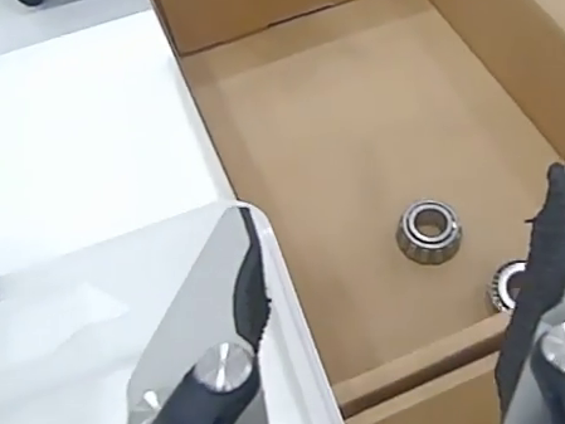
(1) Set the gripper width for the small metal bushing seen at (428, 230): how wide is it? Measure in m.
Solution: 0.036 metres or so.
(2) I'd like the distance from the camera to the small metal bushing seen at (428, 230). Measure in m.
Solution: The camera is 0.362 metres from the small metal bushing seen at (428, 230).
